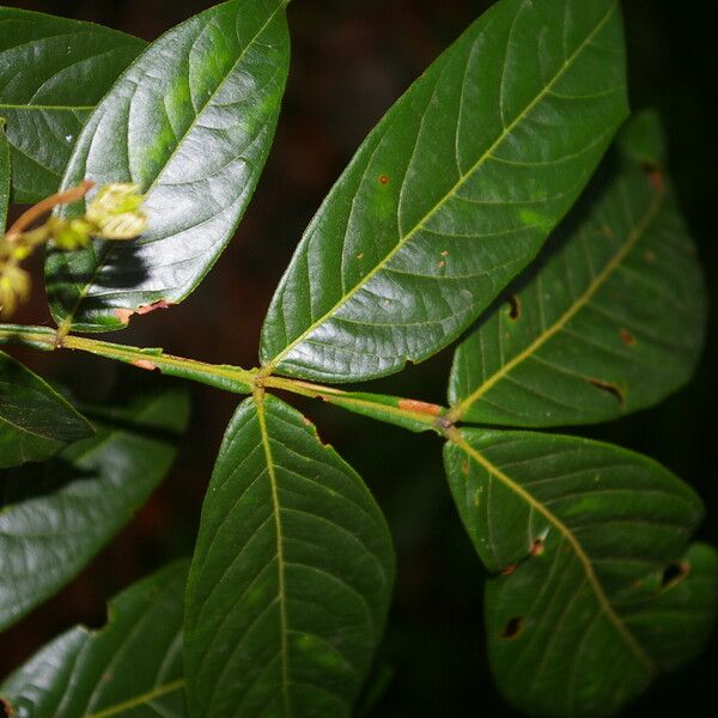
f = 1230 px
Q1. Calculate the distance from the pale yellow flower bud at [117, 212] to the brown leaf spot at [419, 407].
A1. around 0.107 meters

Q2. How much length does the brown leaf spot at [419, 407] have?
A2. around 0.012 meters

Q3. Do you know how wide the brown leaf spot at [419, 407] is?
A3. around 0.003 meters

Q4. What's the pale yellow flower bud at [117, 212]'s width?
A4. around 0.014 meters

Q5. In terms of distance to the camera, which is greater: the brown leaf spot at [419, 407] or the pale yellow flower bud at [117, 212]?
A5. the brown leaf spot

